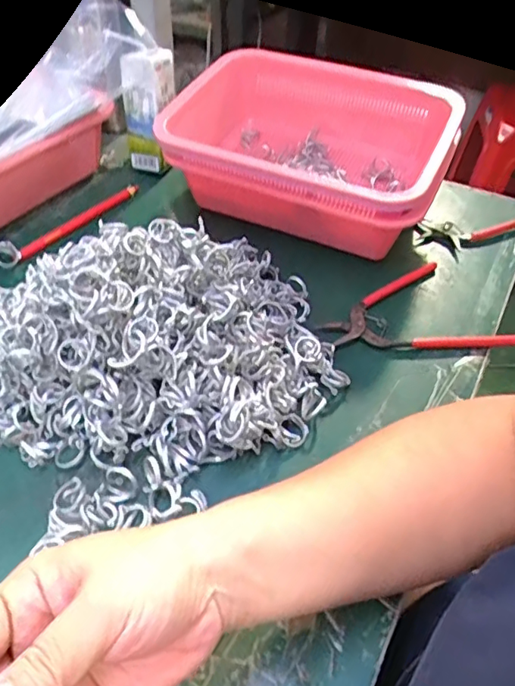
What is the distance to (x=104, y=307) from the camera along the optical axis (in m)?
0.364

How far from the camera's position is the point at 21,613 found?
213 mm

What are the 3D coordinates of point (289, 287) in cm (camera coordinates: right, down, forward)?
(2.9, -4.9, 48.9)

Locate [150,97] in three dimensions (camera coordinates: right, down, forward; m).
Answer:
(-0.111, -0.254, 0.570)

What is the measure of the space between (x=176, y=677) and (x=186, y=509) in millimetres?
127

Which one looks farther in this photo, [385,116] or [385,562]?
[385,116]

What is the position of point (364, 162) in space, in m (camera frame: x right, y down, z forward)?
(0.108, -0.183, 0.556)

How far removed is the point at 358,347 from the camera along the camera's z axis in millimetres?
457

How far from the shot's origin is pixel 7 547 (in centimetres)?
34.8

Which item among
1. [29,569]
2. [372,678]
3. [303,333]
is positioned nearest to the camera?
[29,569]

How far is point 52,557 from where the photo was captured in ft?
0.744

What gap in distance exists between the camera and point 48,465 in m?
0.386

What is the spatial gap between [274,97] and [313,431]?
0.395m

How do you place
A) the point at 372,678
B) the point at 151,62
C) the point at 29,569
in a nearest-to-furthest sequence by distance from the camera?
the point at 29,569 < the point at 372,678 < the point at 151,62

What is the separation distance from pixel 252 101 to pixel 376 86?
13.4cm

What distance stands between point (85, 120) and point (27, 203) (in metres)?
0.103

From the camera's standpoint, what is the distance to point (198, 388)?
394 mm

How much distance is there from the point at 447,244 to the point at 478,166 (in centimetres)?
86.9

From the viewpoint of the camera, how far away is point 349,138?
0.579 metres

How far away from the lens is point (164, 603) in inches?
8.33

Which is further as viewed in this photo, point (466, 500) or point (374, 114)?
point (374, 114)

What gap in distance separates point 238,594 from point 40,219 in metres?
0.465

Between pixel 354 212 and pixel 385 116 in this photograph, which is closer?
pixel 354 212
